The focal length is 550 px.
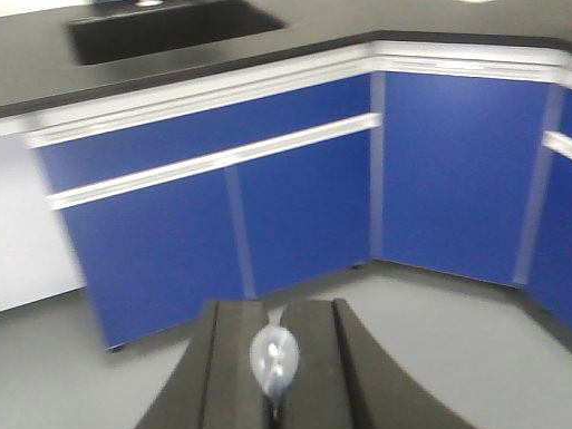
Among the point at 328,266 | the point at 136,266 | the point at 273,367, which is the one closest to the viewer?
the point at 273,367

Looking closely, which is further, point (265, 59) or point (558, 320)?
point (558, 320)

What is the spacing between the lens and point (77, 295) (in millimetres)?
1682

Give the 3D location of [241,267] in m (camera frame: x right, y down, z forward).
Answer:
(-0.117, 0.140, 1.445)

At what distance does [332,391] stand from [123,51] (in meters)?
1.60

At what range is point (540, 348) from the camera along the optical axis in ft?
4.58

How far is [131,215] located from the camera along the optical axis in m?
1.24

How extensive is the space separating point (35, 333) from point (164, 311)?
0.43 metres

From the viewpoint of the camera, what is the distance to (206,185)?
4.194 feet

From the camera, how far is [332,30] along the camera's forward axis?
125.3 cm

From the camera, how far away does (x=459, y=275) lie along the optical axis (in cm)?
153.9

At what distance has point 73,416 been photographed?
1329 millimetres

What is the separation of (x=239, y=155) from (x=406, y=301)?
2.158 ft

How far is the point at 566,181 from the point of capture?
1194 mm

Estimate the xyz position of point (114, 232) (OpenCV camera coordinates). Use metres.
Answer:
(-0.389, 0.041, 1.247)

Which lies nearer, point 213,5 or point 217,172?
point 217,172

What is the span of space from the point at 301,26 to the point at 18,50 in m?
0.67
